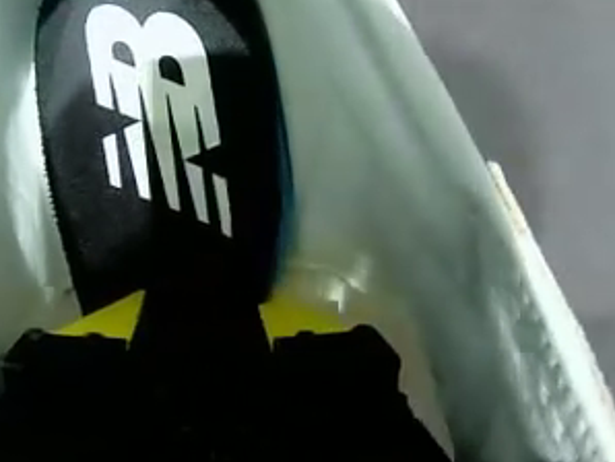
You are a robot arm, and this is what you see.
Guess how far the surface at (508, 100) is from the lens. I'd say 5.9 in.
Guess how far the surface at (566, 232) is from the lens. I'd say 6.4 in.
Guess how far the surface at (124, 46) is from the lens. I'd say 3.5 in.
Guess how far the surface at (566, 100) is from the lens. I'd say 6.1 in.
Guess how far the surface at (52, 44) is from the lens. I'd say 3.3 in.
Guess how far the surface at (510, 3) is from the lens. I'd say 5.7 in.
